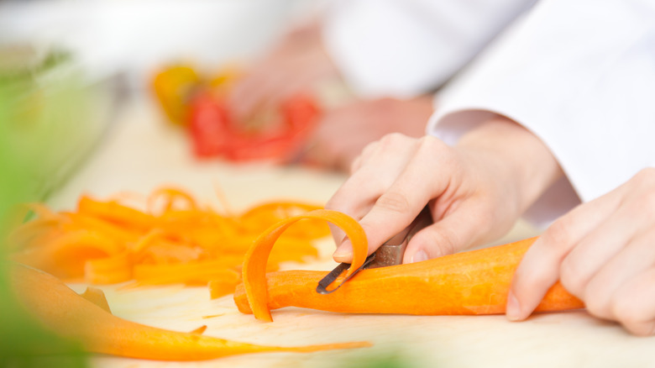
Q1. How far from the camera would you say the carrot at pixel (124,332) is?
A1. The carrot at pixel (124,332) sits about 43 cm away.

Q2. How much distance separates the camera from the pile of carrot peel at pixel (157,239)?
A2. The depth is 57 cm.

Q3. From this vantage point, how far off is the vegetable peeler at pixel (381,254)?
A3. 47 cm or so.

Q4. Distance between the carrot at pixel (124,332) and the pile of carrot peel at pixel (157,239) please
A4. They're about 14 cm apart.

